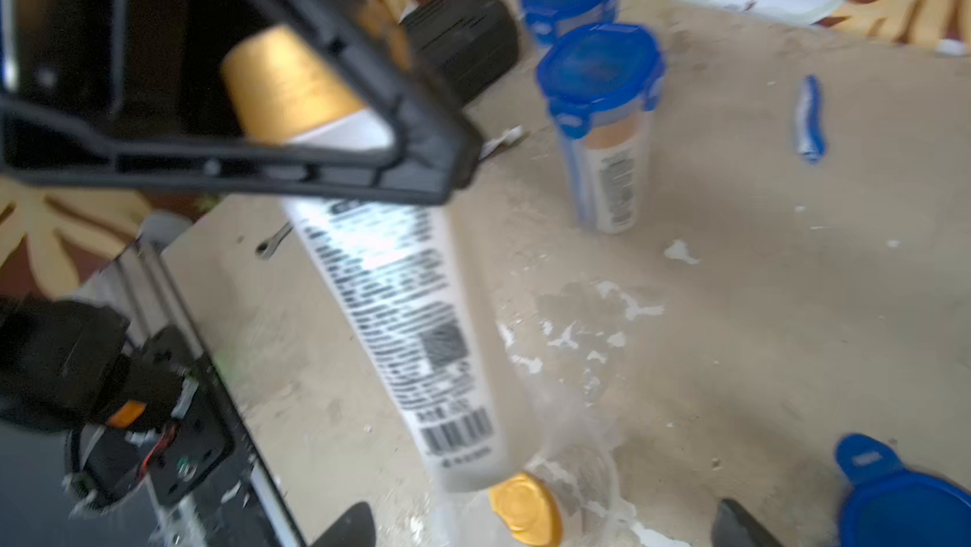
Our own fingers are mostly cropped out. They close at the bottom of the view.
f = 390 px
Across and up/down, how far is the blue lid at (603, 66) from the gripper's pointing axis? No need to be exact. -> Right 4 centimetres, up 10 centimetres.
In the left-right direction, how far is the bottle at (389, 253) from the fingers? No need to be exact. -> Left 4 centimetres.
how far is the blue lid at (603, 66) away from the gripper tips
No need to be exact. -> 27 centimetres.
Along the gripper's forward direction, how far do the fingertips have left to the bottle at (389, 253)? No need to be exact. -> 3 centimetres.
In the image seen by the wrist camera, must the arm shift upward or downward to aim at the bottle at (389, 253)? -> Up.
